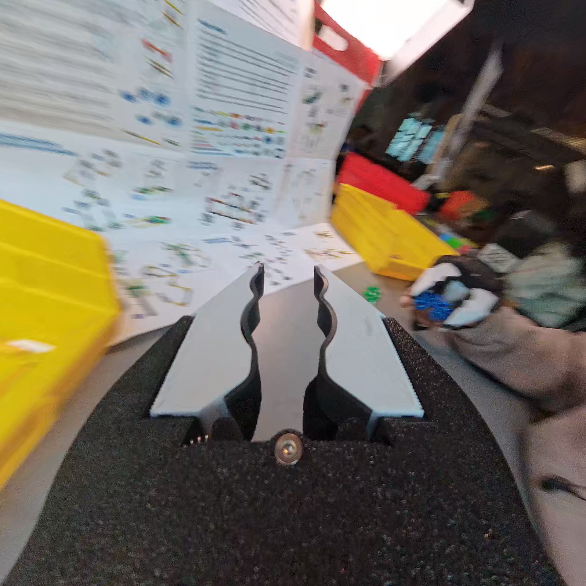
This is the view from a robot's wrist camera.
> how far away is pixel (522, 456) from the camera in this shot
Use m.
0.313 m.
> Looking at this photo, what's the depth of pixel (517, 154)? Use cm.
438.5 cm.
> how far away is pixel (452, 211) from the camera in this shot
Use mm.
2904 mm.
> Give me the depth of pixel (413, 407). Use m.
0.064 m.
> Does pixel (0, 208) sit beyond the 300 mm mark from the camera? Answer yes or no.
No.
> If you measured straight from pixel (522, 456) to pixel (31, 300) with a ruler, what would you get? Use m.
0.526 m.
